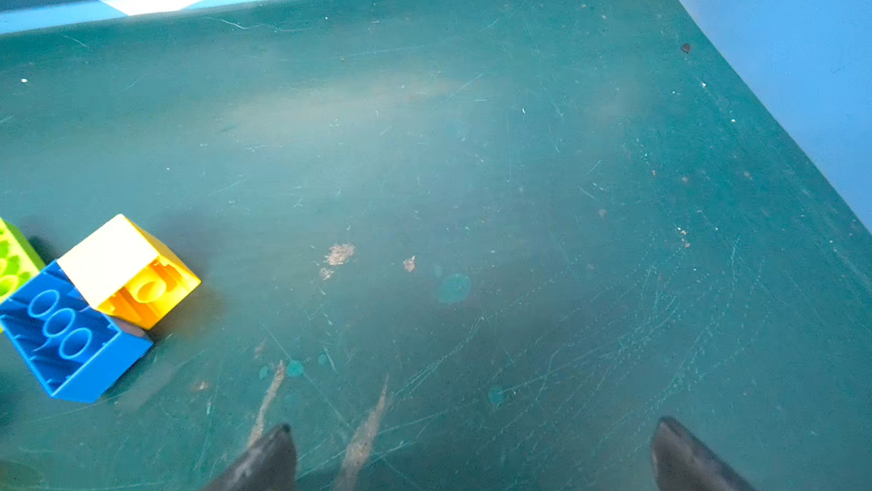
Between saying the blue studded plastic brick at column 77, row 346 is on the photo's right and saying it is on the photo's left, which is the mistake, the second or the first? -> The first
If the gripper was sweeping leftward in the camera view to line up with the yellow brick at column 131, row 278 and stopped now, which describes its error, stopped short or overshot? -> Stopped short
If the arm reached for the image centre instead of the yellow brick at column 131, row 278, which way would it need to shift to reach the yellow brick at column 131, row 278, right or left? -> Left
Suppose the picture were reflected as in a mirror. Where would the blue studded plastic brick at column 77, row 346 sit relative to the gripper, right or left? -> Right
